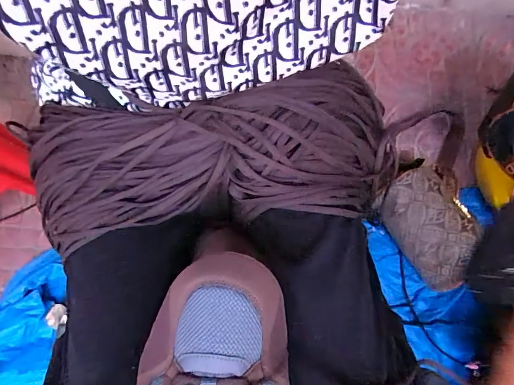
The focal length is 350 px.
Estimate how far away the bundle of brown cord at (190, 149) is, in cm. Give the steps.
Edge pixels: (34, 185), (385, 135)
Physical span ~ 33.2 cm
Span in the image = sqrt((385 - 34)**2 + (185 - 135)**2) = 355 px
Distance = focal length * physical span / span in the image = 350 * 33.2 / 355 = 32.7 cm
